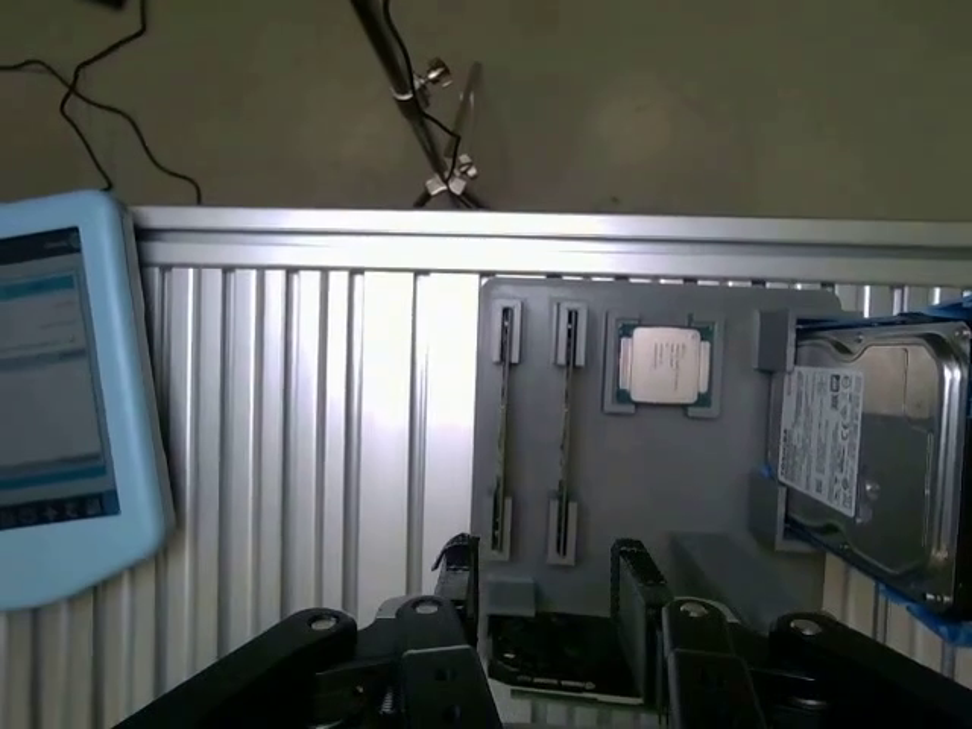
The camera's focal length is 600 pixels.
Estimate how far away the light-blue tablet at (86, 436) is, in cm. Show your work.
Physical size ≈ 22.0 cm
Edges: (86, 192), (86, 586)
Size in the image = 586 - 192 = 394 px
Distance = focal length * physical size / size in the image = 600 * 22.0 / 394 = 33.5 cm
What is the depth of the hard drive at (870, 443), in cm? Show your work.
Physical size ≈ 10.2 cm
Edges: (870, 323), (872, 576)
Size in the image = sqrt((872 - 870)^2 + (576 - 323)^2) = 253 px
Distance = focal length * physical size / size in the image = 600 * 10.2 / 253 = 24.2 cm
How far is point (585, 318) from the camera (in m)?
0.326
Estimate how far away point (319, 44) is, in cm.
119.6
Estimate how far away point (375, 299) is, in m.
0.362
